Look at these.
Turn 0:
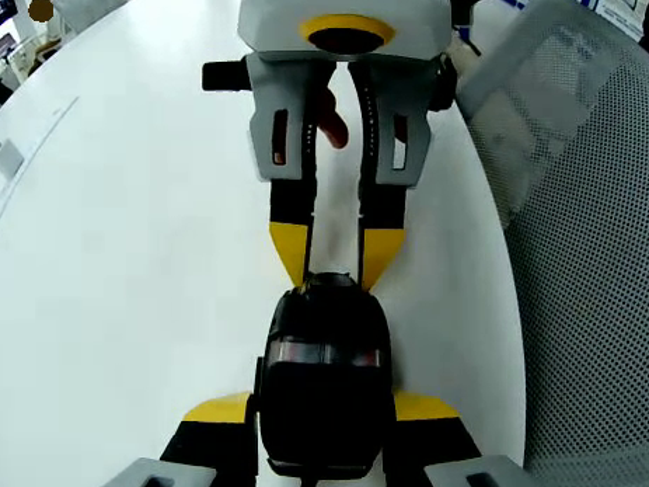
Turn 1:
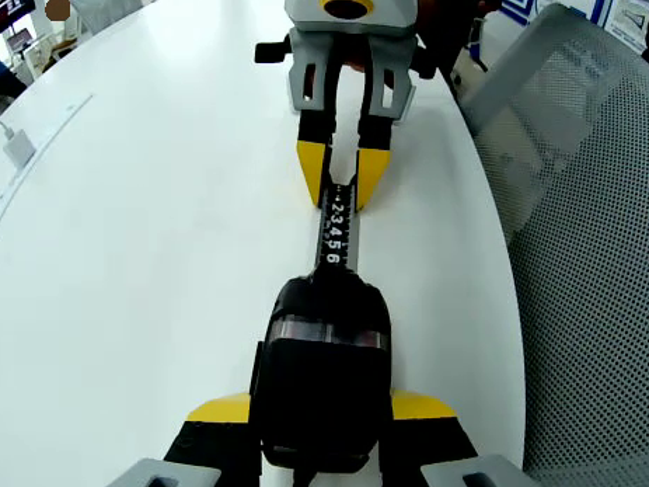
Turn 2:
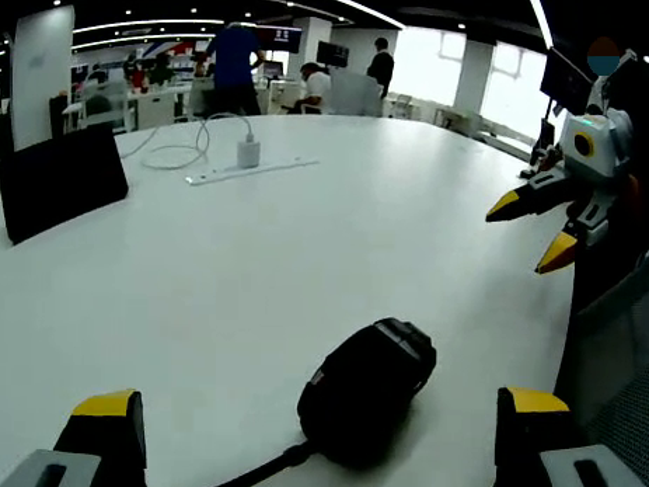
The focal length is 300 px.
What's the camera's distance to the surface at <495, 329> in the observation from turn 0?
Approx. 0.175 m.
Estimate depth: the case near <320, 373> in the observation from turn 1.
Approx. 0.081 m.
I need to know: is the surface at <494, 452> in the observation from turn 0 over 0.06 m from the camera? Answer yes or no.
Yes.
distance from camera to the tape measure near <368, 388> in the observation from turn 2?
Approx. 0.134 m.
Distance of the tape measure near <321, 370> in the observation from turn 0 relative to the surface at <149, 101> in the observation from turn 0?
Approx. 0.381 m.
